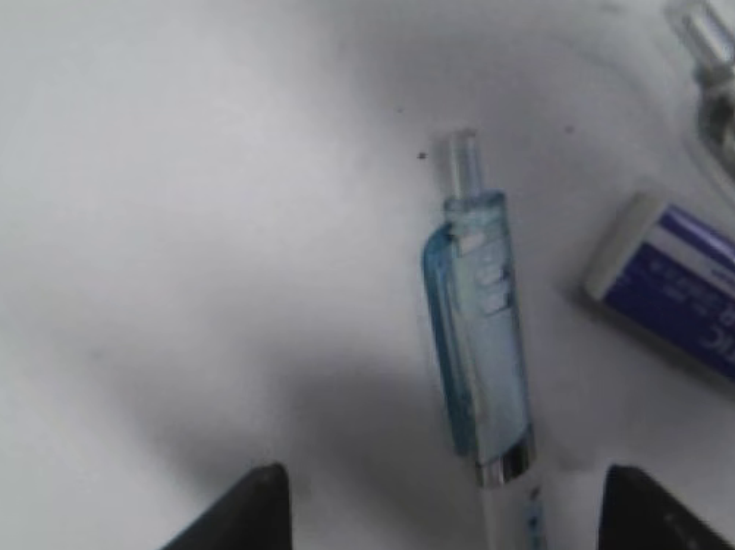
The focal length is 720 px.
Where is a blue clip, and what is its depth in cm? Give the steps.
Location: (445, 326)
Opposite edges: (434, 232), (461, 455)
Span in pixels = √((461 − 434)² + (455 − 232)²) = 225 px
Real span ≈ 4.3 cm
Distance = focal length × real span / span in pixels = 720 × 4.3 / 225 = 13.8 cm
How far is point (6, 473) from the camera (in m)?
0.139
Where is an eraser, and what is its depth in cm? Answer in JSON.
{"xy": [728, 308], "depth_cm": 12.4}
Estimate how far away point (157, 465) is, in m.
0.140
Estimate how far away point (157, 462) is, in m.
0.140
